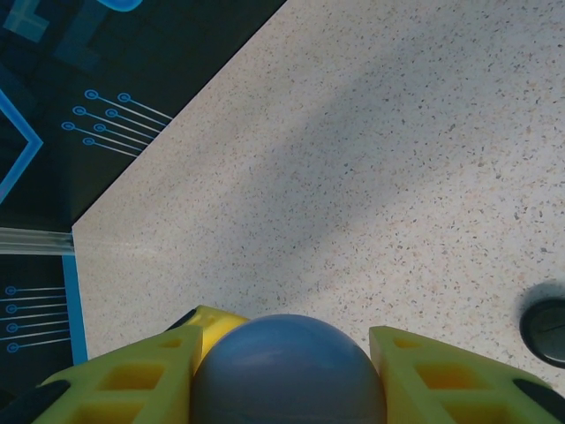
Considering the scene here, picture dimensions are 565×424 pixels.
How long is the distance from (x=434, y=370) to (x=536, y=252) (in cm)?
26.0

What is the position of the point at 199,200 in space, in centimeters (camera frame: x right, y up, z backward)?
(-12.5, 2.2, -51.1)

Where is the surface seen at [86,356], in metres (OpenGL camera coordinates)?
(-0.382, -0.272, -0.662)

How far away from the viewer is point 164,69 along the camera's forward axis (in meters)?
0.493

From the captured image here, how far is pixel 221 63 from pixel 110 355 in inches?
20.27

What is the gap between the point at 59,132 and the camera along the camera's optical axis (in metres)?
0.528

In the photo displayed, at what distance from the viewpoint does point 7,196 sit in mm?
614

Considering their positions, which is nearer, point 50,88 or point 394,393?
point 394,393

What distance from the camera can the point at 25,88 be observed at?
0.450m

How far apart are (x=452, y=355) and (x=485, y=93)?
30.6 cm

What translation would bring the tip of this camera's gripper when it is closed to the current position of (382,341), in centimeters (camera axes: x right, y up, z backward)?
(2.2, 0.5, 1.1)

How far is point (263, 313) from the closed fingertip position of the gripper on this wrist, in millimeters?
334

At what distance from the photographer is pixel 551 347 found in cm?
24.4

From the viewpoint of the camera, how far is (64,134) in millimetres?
536

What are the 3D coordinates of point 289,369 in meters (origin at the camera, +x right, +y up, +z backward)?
(0.001, -0.034, -0.076)

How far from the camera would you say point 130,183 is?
63.0 cm

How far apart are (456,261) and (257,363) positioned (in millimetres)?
273

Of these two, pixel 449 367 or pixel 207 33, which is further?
pixel 207 33

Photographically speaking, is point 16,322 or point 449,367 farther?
point 16,322

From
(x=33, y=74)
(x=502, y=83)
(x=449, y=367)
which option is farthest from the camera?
(x=33, y=74)

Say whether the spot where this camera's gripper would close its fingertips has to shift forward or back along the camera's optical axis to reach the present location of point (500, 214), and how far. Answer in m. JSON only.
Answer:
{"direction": "forward", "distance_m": 0.193}

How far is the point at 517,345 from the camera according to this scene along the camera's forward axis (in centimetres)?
26.7

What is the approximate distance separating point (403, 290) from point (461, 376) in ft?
0.879

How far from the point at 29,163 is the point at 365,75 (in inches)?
21.48

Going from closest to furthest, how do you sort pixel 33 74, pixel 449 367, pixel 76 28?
pixel 449 367
pixel 76 28
pixel 33 74

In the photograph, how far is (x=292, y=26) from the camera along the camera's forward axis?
448 mm

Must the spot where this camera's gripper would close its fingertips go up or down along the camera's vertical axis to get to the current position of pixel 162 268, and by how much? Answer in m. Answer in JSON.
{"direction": "down", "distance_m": 0.048}
